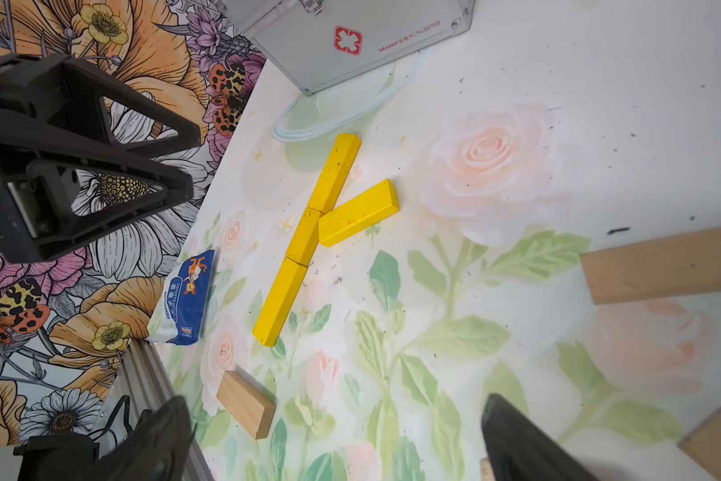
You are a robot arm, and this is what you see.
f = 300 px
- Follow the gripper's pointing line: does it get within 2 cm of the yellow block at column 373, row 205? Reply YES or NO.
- NO
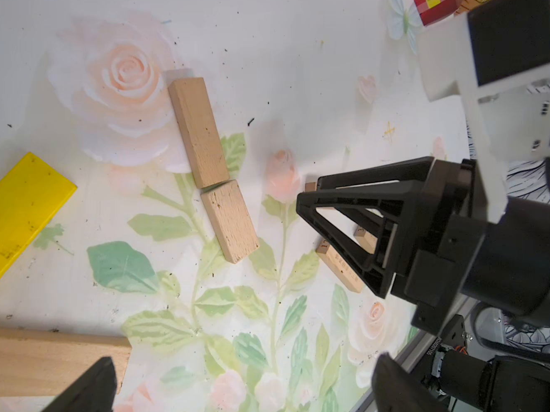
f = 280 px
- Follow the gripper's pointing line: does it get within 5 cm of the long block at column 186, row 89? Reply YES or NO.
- NO
